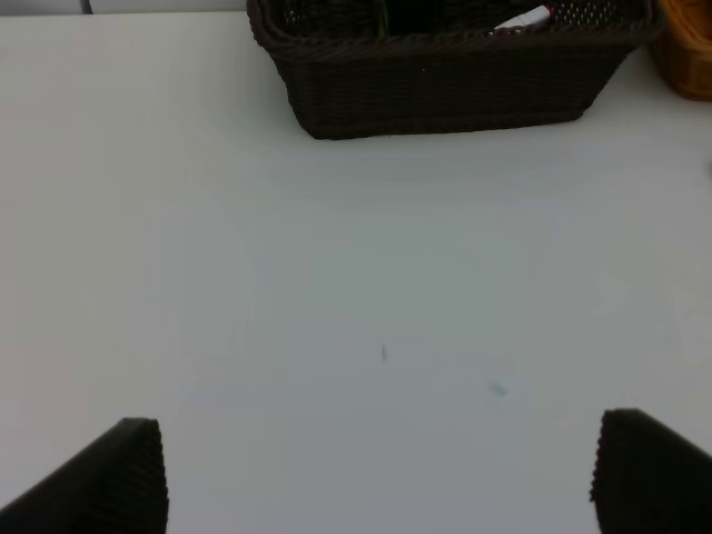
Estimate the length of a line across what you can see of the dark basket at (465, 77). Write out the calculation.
Actual span ≈ 24.8 cm
Edge pixels: (278, 69), (615, 69)
Span in pixels = 615 - 278 = 337 px
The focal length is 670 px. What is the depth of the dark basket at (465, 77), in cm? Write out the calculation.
Depth = focal length * actual span / span in pixels = 670 * 24.8 / 337 = 49.3 cm
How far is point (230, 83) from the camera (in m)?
0.57
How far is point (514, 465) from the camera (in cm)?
39.3
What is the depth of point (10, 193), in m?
0.49
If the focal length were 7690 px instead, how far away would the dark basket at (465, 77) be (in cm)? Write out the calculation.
Depth = focal length * actual span / span in pixels = 7690 * 24.8 / 337 = 565.9 cm
